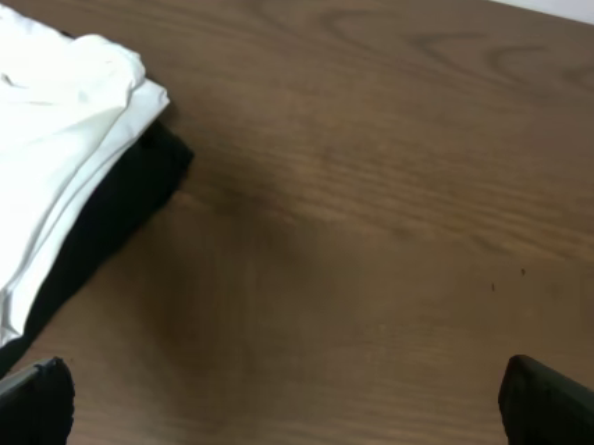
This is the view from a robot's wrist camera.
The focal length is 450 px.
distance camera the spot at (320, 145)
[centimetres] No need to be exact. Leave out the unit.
43
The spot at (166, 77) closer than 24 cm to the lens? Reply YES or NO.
NO
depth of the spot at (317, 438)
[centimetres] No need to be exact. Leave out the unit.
33
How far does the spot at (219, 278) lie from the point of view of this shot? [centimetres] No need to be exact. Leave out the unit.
36
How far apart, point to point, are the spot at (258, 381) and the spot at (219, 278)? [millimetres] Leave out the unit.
84
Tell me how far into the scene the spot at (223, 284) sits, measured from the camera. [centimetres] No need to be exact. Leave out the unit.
36
